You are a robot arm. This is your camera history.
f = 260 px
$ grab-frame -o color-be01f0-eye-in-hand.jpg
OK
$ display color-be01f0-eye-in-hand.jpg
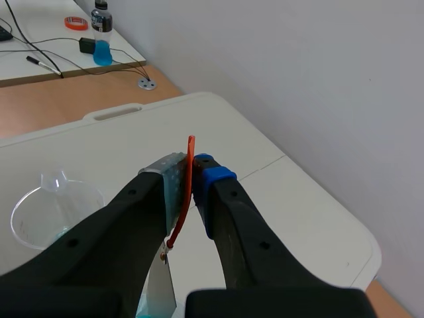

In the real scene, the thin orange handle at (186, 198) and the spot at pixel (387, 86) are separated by 56 centimetres, point to point.
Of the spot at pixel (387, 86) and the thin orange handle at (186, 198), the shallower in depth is the thin orange handle at (186, 198).
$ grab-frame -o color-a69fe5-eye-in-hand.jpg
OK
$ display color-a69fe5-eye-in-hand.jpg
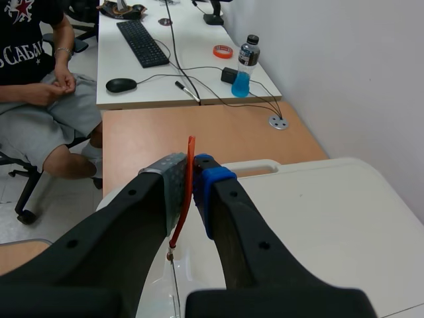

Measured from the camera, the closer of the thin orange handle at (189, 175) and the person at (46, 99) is the thin orange handle.
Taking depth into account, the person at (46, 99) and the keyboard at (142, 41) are 46 centimetres apart.
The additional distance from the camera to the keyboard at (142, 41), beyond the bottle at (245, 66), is 22 centimetres.
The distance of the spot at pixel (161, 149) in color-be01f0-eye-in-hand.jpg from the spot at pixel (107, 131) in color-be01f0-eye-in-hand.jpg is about 11 centimetres.
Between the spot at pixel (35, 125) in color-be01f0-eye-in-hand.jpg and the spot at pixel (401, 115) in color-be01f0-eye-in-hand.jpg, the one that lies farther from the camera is the spot at pixel (35, 125) in color-be01f0-eye-in-hand.jpg.
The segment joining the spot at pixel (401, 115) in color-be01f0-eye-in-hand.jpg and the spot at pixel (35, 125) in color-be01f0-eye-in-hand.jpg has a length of 91 centimetres.
